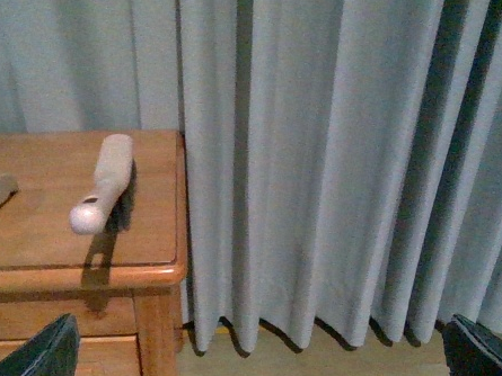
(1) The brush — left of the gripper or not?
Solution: yes
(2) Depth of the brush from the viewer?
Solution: 13.0 in
